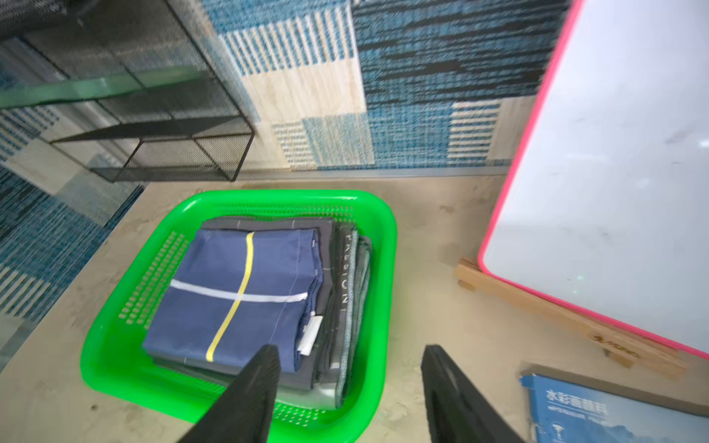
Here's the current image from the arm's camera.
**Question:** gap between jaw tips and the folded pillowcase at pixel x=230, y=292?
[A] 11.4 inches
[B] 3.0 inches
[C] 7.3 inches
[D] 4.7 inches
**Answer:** [A]

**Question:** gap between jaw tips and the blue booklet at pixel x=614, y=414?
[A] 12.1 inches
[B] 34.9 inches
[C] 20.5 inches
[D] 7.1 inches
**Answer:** [A]

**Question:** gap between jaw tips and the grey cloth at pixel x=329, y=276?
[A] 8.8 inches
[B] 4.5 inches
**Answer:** [A]

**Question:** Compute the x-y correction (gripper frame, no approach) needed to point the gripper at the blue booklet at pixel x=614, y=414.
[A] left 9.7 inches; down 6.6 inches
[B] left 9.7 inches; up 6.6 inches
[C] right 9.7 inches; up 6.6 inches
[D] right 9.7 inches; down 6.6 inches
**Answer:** [D]

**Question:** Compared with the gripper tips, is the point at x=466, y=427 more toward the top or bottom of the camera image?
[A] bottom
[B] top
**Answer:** [A]

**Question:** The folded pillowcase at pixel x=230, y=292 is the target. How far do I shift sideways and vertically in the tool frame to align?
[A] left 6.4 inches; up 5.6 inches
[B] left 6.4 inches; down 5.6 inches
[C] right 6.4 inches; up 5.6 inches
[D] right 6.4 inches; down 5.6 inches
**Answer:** [B]

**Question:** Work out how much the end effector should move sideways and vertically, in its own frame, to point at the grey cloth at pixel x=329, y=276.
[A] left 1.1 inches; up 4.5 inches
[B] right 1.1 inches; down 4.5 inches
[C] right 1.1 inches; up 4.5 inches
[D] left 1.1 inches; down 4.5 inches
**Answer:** [D]

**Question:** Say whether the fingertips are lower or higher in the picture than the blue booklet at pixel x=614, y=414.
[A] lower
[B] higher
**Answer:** [B]

